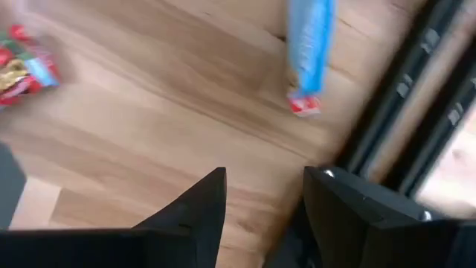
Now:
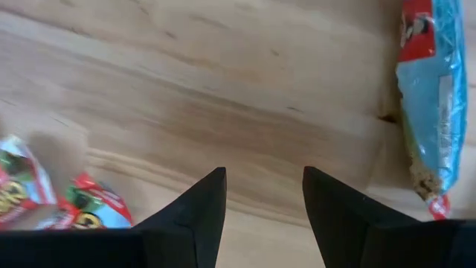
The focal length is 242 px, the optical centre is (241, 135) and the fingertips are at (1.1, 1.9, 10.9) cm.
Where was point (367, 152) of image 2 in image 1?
[262, 62]
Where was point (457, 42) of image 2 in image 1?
out of view
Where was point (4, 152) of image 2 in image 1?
out of view
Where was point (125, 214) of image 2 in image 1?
[54, 71]
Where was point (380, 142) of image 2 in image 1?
[273, 56]
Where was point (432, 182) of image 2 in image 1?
[296, 81]
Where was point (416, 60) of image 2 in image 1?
out of view
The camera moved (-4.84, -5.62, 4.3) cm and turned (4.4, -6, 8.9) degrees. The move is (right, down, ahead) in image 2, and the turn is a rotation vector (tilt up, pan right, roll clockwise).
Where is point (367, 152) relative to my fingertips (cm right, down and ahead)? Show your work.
Match in image 1: (262, 62)
Lens distortion: small
Corrected for the turn = (262, 62) rotated by (-4.4, 6, -8.9) degrees = (277, 77)
Disparity in x = 277 − 367 = -90 px
Pixels from centre = 277 − 241 = 36 px
Depth = (focal length × move right − pixels from centre × move ahead) ÷ disparity = (242 × (-4.84) − 36 × 4.3) ÷ (-90) = (-1171.28 − 154.8) ÷ (-90) = -1326.08 ÷ (-90) = 14.7 cm
Right of the camera = (x − centre x) × depth ÷ focal length = (367 − 241) × 14.7 ÷ 242 = 7.7 cm
Down from the camera = (y − centre y) × depth ÷ focal length = (152 − 135) × 14.7 ÷ 242 = 1.0 cm
Offset = (right, down, depth) − fingertips = (7.7, 1.0, 14.7) − (1.1, 1.9, 10.9) = (6.6, -0.9, 3.8) cm
Would closing now pinch that exact spot? no
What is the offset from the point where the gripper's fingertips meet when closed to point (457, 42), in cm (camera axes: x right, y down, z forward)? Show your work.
Match in image 1: out of view, so can't triangulate
Depth by eye ≈ 11.3 cm
Right of the camera = (x − centre x) × depth ÷ focal length = (457 − 241) × 11.3 ÷ 242 = 10.1 cm
Down from the camera = (y − centre y) × depth ÷ focal length = (42 − 135) × 11.3 ÷ 242 = -4.3 cm
Offset = (right, down, depth) − fingertips = (10.1, -4.3, 11.3) − (1.1, 1.9, 10.9) = (9.0, -6.2, 0.4) cm
Would closing now pinch that exact spot? no
